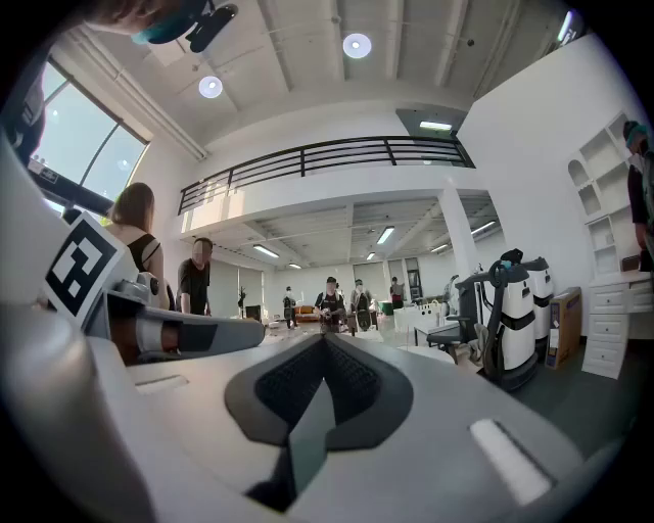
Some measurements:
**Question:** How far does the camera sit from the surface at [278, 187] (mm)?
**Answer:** 2165mm.

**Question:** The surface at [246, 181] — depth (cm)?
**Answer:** I'd say 251.7cm.

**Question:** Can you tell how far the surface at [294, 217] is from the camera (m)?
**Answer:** 2.988m or so.

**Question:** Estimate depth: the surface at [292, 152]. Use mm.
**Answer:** 2484mm.

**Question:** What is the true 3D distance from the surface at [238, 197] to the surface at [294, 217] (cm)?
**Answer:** Roughly 111.4cm in a straight line.

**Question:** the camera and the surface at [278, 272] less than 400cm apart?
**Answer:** no

